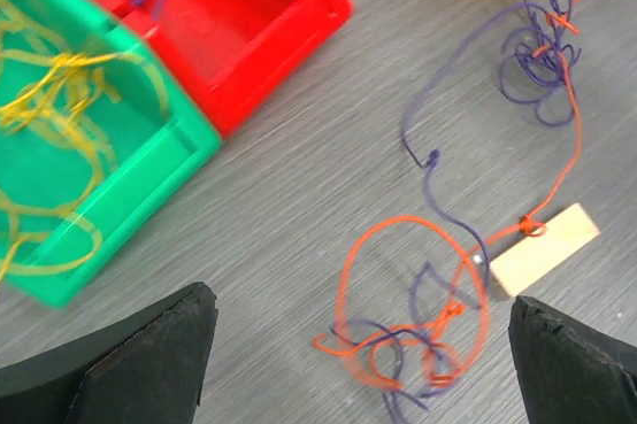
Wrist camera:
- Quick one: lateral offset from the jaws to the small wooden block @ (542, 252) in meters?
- Close to 0.107 m right.
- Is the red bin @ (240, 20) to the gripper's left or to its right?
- It's left for the red bin.
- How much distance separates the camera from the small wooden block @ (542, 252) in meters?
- 0.301 m or so.
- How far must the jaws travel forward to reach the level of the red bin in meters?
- Roughly 0.243 m ahead of the tips.
